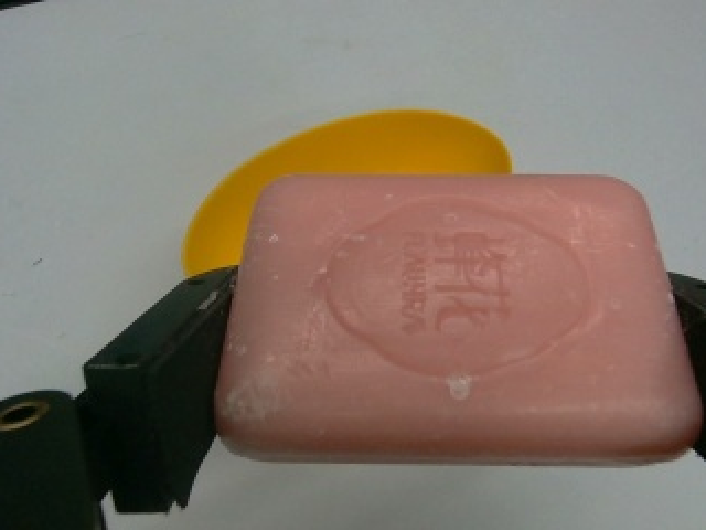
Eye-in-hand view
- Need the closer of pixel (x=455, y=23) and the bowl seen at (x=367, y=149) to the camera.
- the bowl seen at (x=367, y=149)
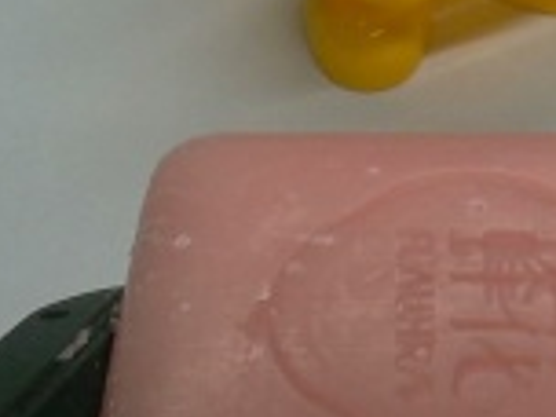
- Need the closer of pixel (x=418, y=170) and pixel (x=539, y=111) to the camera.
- pixel (x=418, y=170)
